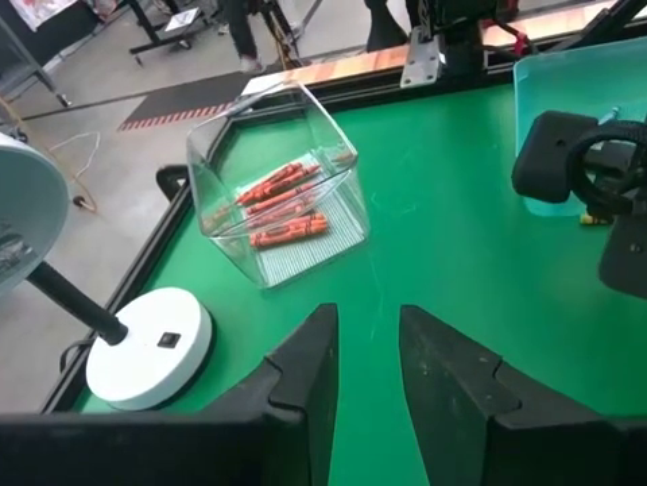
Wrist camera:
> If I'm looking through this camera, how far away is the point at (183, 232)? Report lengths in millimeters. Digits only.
574
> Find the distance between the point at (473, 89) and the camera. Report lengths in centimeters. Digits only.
57.3
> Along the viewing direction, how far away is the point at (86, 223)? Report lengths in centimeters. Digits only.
243.4
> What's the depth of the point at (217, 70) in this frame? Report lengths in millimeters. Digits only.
3345
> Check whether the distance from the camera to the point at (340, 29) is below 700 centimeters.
Yes
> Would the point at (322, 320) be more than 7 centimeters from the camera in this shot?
Yes
